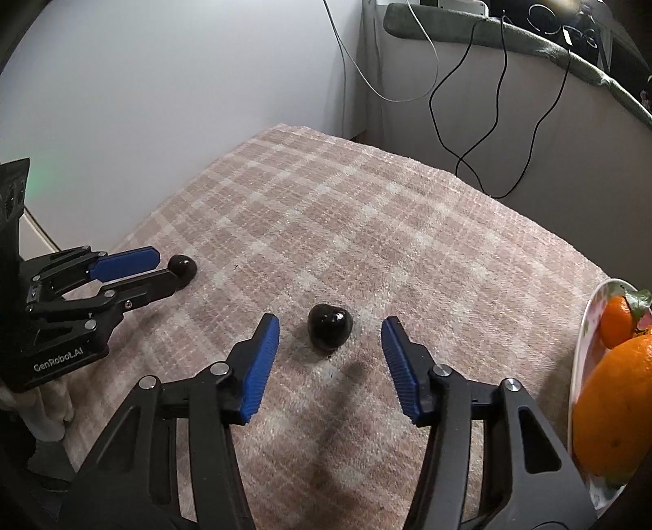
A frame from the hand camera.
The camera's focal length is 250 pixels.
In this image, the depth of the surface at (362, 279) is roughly 6.3 inches.
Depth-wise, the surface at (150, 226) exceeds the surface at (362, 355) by 3.4 inches.
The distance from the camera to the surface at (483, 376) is 4.4 inches.
